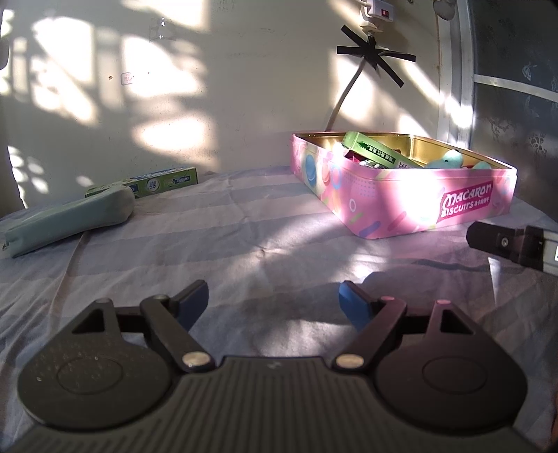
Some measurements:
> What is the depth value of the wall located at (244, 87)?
approximately 45.0 centimeters
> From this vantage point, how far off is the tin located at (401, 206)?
approximately 23.5 centimeters
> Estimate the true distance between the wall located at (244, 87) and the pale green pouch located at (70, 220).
approximately 38.0 centimeters
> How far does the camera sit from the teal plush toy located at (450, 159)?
approximately 32.0 centimeters
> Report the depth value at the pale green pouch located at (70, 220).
approximately 25.7 centimeters
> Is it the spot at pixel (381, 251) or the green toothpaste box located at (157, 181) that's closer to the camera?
the spot at pixel (381, 251)
